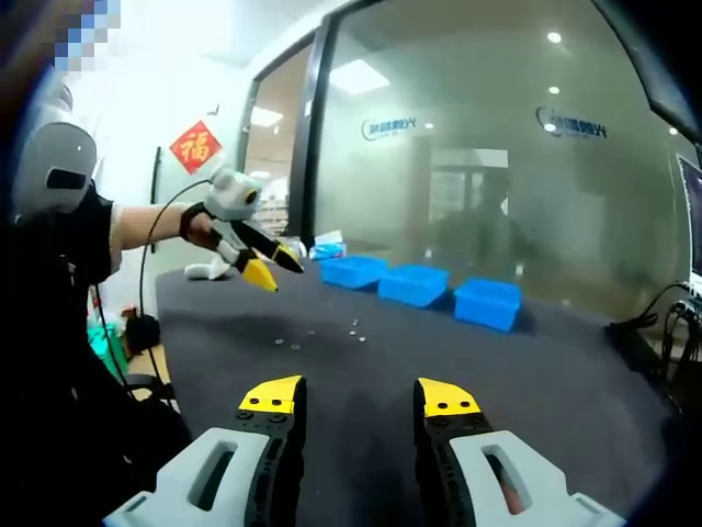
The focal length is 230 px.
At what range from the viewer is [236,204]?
28.0 centimetres

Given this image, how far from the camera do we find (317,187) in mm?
1014

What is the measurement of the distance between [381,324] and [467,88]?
0.76m

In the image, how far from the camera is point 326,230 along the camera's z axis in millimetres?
1012

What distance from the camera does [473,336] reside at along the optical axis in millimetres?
321

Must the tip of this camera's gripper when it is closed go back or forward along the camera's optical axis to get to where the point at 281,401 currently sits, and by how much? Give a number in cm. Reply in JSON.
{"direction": "back", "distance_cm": 5.1}

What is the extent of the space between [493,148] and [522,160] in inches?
3.78

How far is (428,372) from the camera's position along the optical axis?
0.24 m

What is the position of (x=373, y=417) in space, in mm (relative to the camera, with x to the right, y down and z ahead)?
(10, 125, 168)

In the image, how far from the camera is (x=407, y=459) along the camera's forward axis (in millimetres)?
123

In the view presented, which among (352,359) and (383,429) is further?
(352,359)

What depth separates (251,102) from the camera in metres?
1.43

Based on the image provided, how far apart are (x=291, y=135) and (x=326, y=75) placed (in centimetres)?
46.4

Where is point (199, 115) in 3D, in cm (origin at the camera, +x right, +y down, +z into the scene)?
(-125.5, -119.4, 116.2)

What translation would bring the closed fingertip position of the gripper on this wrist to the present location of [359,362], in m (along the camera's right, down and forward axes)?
(-0.014, 0.052, 0.126)

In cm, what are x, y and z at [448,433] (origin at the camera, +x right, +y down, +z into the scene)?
(3.0, 5.6, 6.2)

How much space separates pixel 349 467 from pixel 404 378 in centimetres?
12.4

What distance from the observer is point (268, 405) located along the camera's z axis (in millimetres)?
73

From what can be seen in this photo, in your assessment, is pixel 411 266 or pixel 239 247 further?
pixel 411 266

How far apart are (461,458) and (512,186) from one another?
0.68 m

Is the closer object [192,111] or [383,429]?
[383,429]

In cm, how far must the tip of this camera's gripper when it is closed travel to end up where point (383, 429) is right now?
7.8

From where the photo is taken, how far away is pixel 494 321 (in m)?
0.34

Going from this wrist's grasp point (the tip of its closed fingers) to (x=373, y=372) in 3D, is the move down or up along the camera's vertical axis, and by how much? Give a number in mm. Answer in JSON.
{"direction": "down", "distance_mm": 56}

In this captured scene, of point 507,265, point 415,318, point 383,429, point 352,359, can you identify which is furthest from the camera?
point 507,265

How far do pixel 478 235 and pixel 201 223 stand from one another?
66.3 cm

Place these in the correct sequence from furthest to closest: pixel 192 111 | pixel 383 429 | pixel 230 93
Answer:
pixel 230 93
pixel 192 111
pixel 383 429
